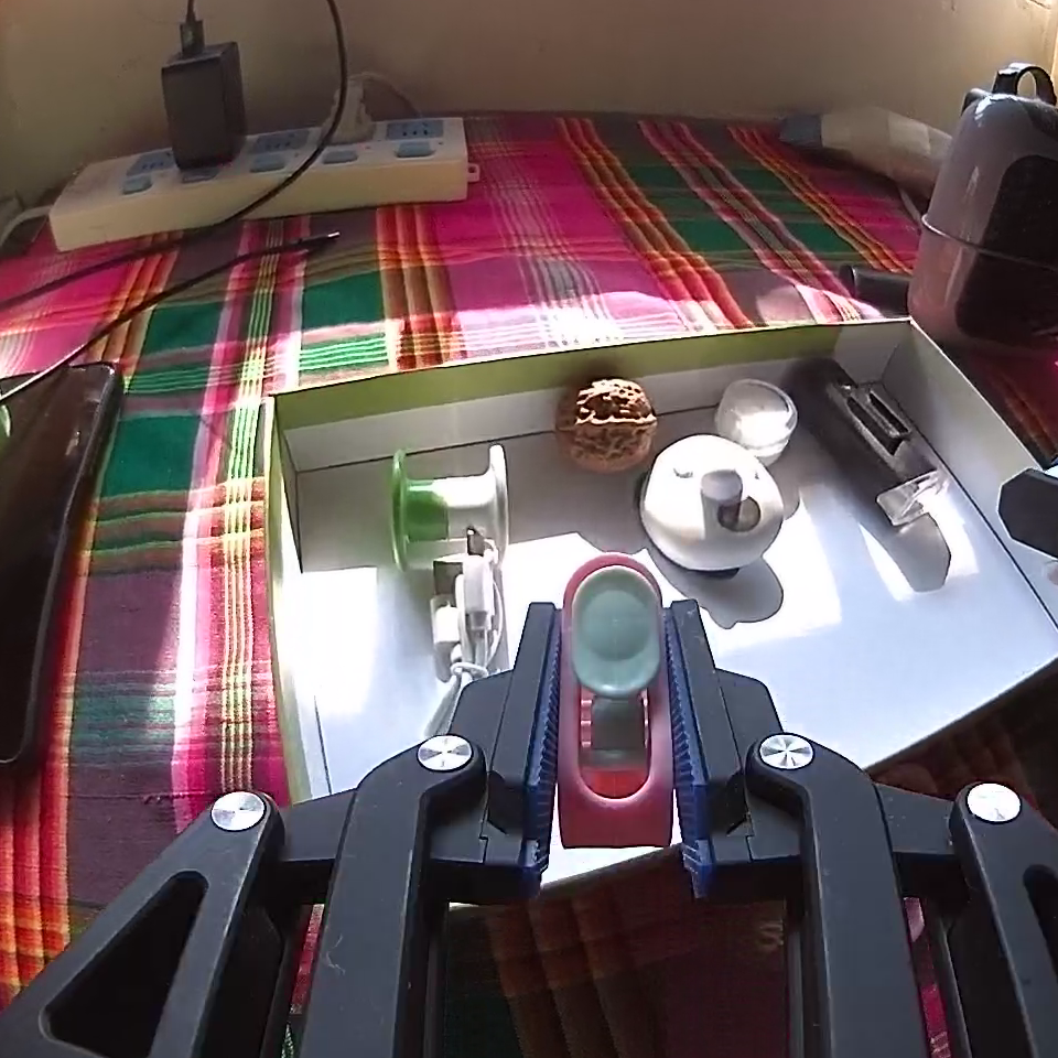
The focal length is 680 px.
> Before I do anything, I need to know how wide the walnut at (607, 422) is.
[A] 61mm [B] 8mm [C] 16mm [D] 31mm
[D] 31mm
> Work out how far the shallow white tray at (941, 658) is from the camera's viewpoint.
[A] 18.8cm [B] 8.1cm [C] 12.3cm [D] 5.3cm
[A] 18.8cm
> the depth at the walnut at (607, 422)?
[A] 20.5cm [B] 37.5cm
[A] 20.5cm
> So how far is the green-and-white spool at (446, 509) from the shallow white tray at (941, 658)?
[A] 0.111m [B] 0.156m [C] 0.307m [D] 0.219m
[B] 0.156m
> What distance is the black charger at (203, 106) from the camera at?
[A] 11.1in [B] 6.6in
[A] 11.1in
